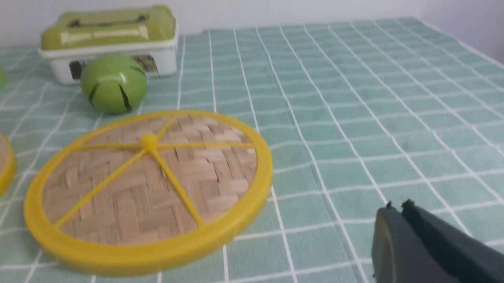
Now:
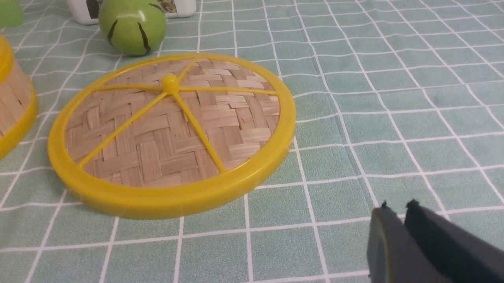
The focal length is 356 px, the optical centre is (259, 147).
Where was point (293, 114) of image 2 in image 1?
[270, 164]
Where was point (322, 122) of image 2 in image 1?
[298, 171]
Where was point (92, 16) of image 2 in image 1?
[74, 77]
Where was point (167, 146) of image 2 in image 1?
[145, 201]
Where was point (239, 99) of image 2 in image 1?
[217, 153]
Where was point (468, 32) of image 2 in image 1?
[431, 82]
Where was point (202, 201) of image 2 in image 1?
[180, 257]
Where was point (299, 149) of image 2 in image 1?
[277, 198]
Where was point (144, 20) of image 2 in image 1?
[125, 82]
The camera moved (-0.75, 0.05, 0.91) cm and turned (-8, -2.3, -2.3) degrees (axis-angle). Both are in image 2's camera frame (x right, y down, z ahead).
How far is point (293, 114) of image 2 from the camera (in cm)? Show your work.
Match in image 1: (270, 164)
Lens distortion: small
Corrected for the turn = (270, 164) rotated by (8, 2.3, 2.3) degrees = (285, 115)
Shift in x = 285 - 293 = -8 px, too small to triangulate
Depth by eye ~ 32.6 cm
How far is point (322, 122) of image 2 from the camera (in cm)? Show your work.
Match in image 1: (298, 171)
Lens distortion: small
Corrected for the turn = (298, 171) rotated by (8, 2.3, 2.3) degrees = (313, 123)
Shift in x = 313 - 322 = -9 px, too small to triangulate
Depth by eye ~ 34.1 cm
